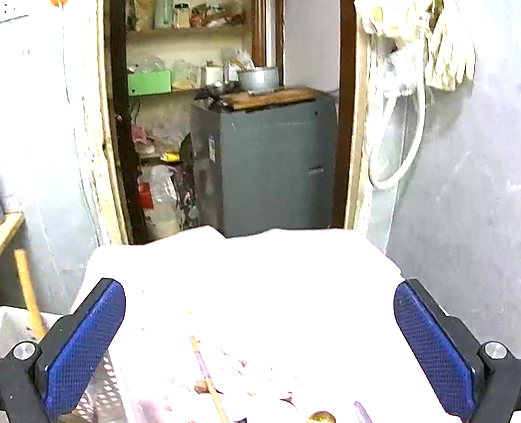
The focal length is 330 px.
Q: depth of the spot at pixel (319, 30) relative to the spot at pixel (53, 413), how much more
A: I'd say 1231 mm.
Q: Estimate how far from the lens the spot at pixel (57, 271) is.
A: It's about 741 mm away.
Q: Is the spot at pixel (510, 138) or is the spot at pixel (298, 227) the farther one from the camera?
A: It would be the spot at pixel (298, 227).
